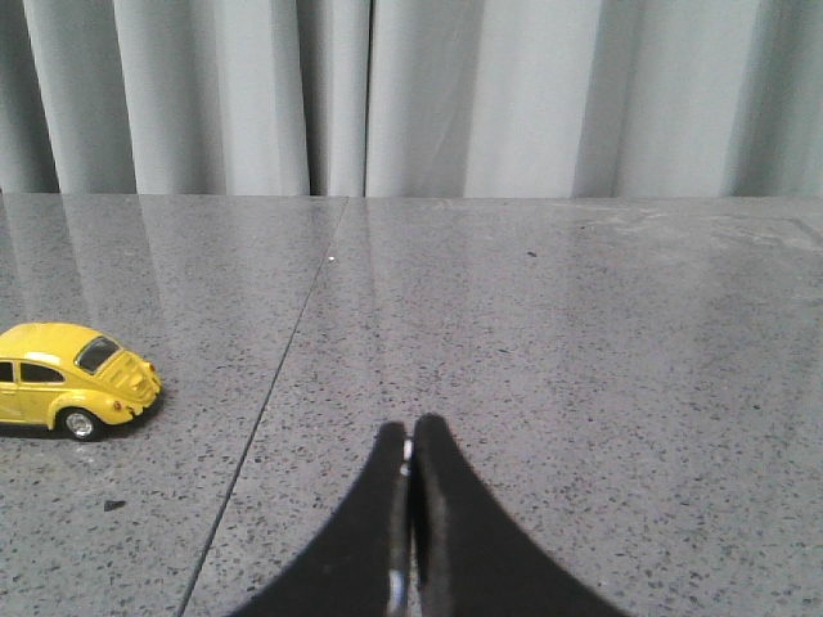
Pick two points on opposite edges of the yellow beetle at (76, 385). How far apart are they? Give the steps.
True size ≈ 4.8 cm
Endpoints: (68, 430), (88, 327)
Apparent size = √((88 − 68)² + (430 − 327)²) = 105 px
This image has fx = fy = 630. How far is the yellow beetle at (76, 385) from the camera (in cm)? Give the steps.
Distance = focal length × true size ÷ apparent size = 630 × 4.8 ÷ 105 = 28.8 cm
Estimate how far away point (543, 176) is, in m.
0.683
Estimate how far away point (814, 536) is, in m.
0.229
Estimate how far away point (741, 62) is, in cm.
62.4
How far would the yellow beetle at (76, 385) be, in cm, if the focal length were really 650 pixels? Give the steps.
Distance = focal length × true size ÷ apparent size = 650 × 4.8 ÷ 105 = 29.7 cm
